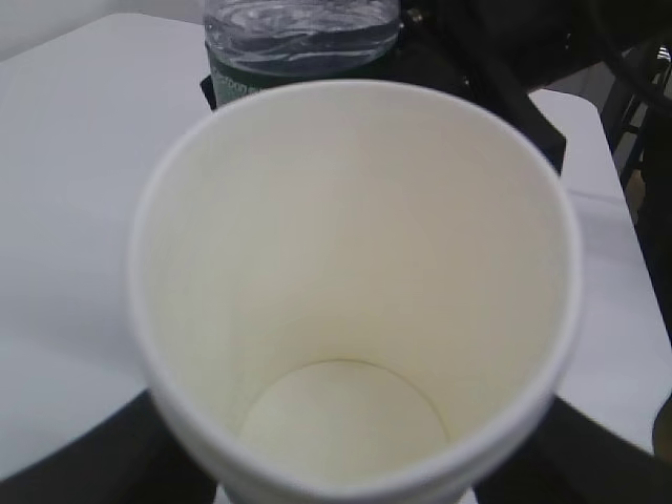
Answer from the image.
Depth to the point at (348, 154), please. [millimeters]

Approximately 108 millimeters.

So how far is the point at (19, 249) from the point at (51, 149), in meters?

That's roughly 0.118 meters.

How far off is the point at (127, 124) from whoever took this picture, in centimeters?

Its depth is about 43.5 centimeters.

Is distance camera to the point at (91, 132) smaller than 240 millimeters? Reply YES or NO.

NO

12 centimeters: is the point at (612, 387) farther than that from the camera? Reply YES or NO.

YES

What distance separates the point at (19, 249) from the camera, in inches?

Looks like 12.0 inches.

